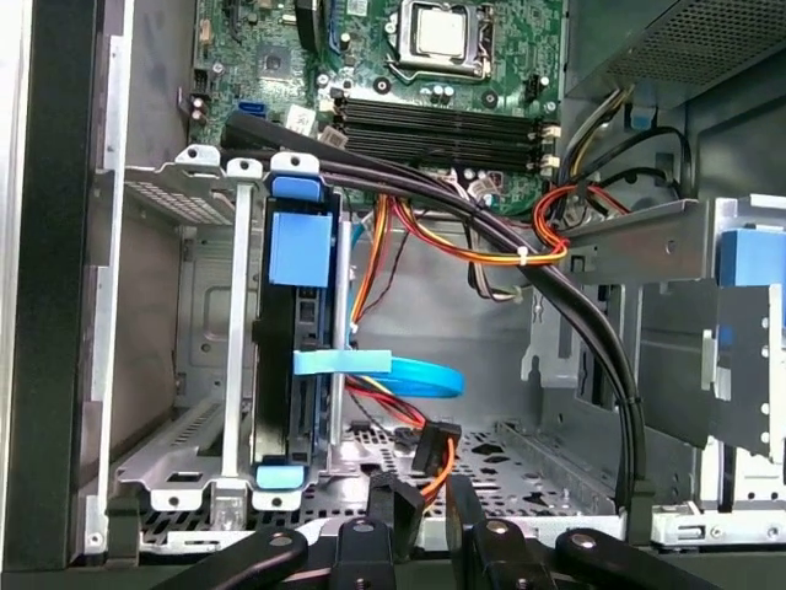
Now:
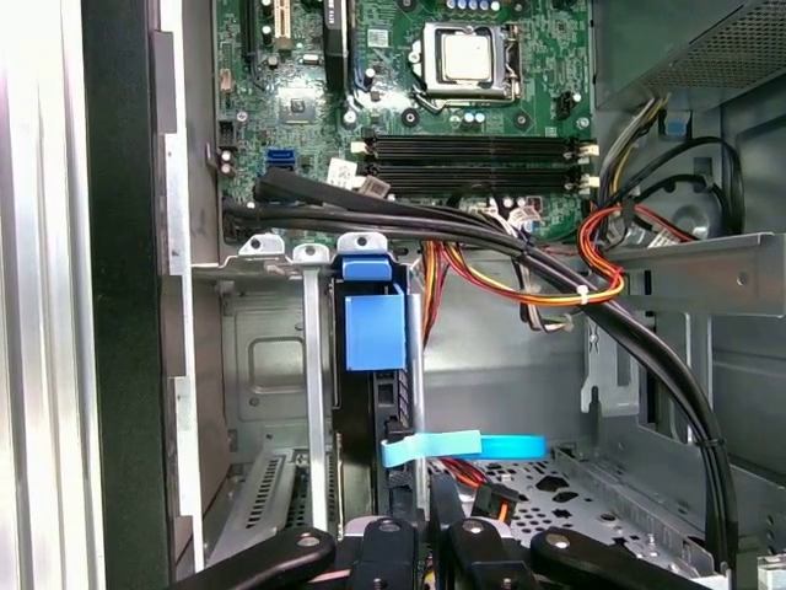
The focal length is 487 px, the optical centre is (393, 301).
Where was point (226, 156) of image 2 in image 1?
[198, 103]
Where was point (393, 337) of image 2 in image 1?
[317, 255]
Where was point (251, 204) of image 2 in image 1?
hidden
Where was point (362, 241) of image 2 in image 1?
[296, 161]
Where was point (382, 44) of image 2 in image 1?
[361, 13]
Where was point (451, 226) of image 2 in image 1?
[403, 182]
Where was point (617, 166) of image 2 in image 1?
[579, 150]
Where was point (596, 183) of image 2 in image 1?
[556, 163]
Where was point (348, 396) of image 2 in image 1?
[270, 312]
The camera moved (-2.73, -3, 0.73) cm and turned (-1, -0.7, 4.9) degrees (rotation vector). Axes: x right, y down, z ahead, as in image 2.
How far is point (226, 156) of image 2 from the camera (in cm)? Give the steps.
In image 1: (198, 103)
Lens distortion: small
Corrected for the turn = (198, 103) rotated by (1, 0.7, -4.9) degrees = (187, 111)
Shift in y = 111 - 156 = -45 px
Pixels from centre = 111 - 301 = -190 px
Depth = (focal length * move down - pixels from centre * move ahead) / shift = (487 * (-3) - (-190) * 0.73) / (-45) = (-1461 - (-138.7)) / (-45) = -1322.3 / (-45) = 29.4 cm
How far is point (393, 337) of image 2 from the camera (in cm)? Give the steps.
In image 1: (317, 255)
Lens distortion: small
Corrected for the turn = (317, 255) rotated by (1, 0.7, -4.9) degrees = (319, 253)
Shift in y = 253 - 337 = -84 px
Pixels from centre = 253 - 301 = -48 px
Depth = (focal length * move down - pixels from centre * move ahead) / shift = (487 * (-3) - (-48) * 0.73) / (-84) = (-1461 - (-35.04)) / (-84) = -1425.96 / (-84) = 17.0 cm
